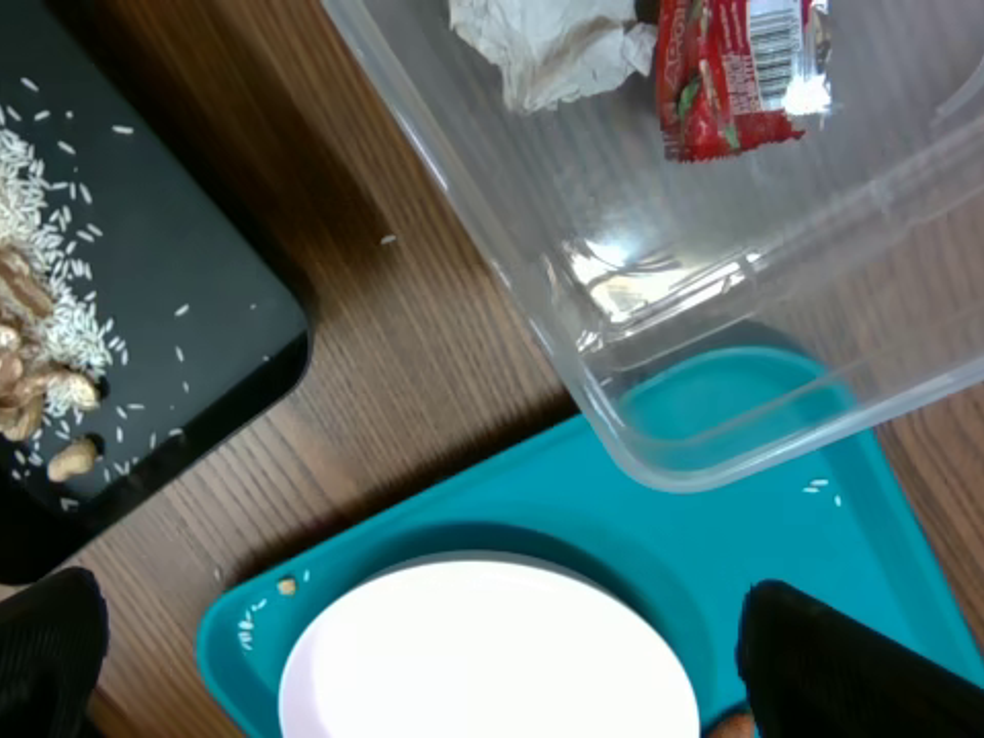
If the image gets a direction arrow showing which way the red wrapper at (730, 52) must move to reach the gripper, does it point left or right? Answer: left
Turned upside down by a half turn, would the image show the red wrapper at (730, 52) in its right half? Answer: no
